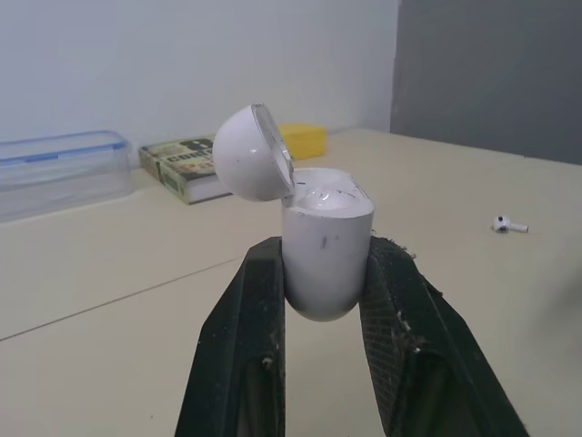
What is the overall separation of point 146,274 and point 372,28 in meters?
0.77

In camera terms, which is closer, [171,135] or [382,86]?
[171,135]

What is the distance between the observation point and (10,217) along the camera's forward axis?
418 mm

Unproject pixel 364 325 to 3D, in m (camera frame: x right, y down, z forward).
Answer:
(0.016, 0.025, 0.081)

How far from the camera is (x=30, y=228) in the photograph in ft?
1.32

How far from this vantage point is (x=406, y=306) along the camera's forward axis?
0.07 m

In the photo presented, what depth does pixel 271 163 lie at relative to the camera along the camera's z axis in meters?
0.07

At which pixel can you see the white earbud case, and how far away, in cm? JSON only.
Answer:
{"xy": [326, 240], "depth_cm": 7.4}

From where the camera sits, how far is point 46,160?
0.42m

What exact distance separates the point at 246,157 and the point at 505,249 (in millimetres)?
322

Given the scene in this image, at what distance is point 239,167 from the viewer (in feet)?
0.24

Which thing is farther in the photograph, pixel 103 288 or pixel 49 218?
pixel 49 218

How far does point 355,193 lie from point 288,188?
0.050ft

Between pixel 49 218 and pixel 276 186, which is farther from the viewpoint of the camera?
pixel 49 218

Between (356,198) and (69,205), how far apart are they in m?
0.48

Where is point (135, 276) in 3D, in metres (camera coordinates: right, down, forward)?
(-0.134, 0.050, 0.302)

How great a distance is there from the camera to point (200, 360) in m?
0.06

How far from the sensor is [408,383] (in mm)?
61
